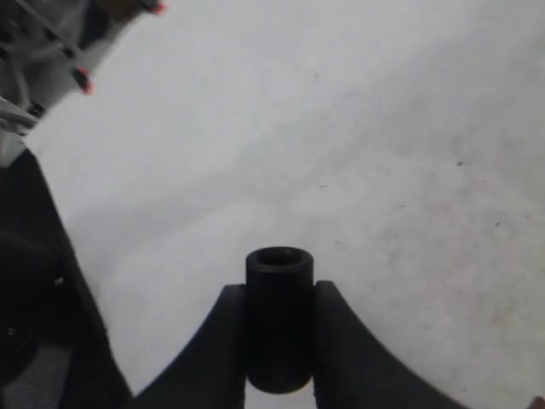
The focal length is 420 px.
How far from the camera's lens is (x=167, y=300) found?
1.149 feet

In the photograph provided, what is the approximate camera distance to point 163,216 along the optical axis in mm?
396

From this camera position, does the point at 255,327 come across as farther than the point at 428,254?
No

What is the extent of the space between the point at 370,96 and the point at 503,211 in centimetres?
13.9

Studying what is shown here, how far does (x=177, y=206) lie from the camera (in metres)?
0.394

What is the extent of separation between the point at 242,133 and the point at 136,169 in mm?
130

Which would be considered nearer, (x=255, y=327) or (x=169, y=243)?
(x=255, y=327)

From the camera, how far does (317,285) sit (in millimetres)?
112

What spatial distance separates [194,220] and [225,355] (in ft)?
0.990

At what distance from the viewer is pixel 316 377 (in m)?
0.103

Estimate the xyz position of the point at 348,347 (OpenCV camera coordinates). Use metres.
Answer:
(0.015, 0.032, 0.083)

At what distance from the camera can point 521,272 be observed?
240 millimetres

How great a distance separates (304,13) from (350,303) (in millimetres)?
299

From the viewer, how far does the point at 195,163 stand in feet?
1.342

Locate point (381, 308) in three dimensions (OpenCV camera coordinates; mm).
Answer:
(68, 78, 267)

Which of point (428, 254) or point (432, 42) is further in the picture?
point (432, 42)

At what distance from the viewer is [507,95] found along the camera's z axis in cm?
29.0

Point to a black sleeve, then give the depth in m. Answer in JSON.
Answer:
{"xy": [280, 327], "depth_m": 0.105}
